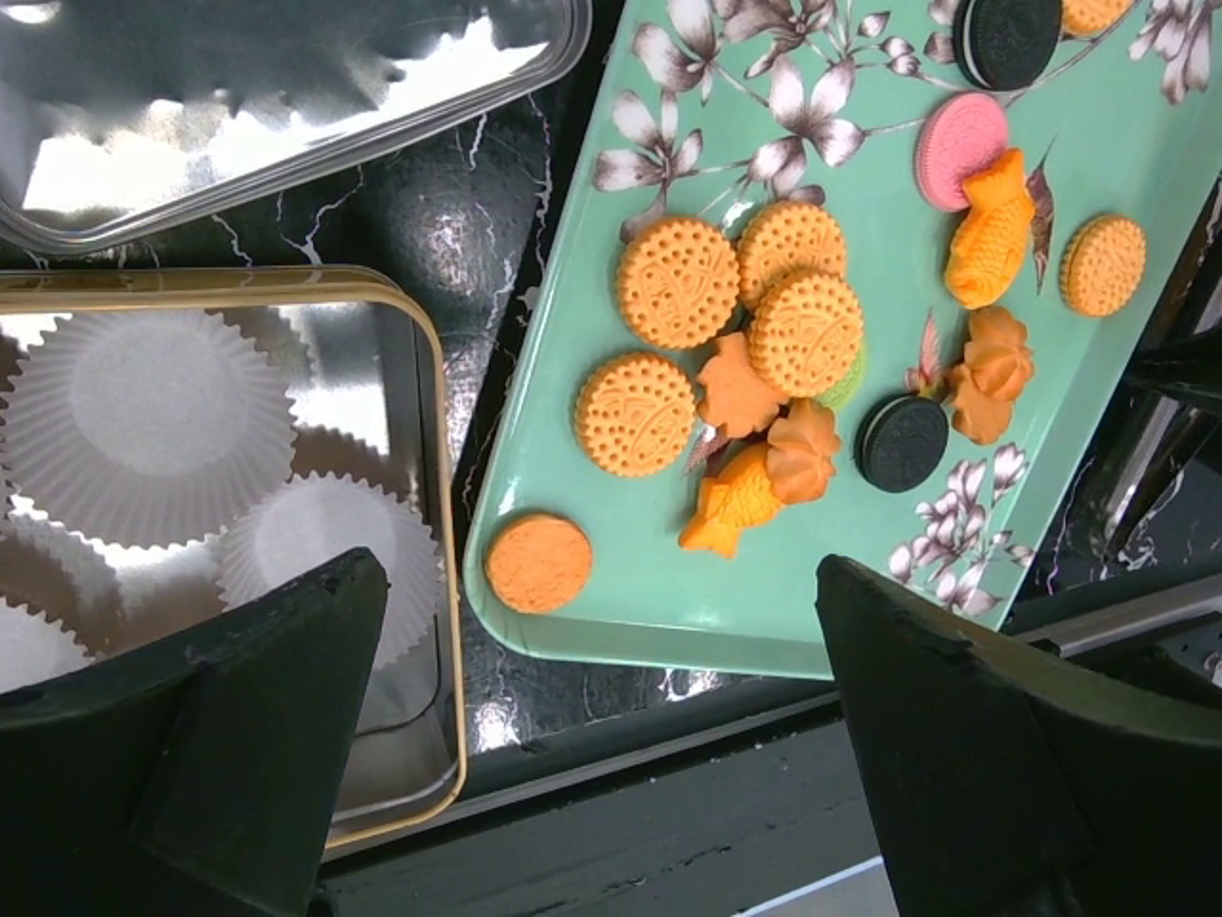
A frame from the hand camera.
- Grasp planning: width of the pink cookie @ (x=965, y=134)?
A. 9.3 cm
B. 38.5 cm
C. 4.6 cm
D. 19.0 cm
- C.
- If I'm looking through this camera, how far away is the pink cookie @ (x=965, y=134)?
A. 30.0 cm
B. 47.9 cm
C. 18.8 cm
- A.
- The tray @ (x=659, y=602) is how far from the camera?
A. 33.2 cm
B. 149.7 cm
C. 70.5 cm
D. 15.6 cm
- A.
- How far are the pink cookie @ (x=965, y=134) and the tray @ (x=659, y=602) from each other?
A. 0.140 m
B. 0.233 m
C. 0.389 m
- B.
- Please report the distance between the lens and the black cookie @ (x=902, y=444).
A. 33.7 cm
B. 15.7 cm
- A.
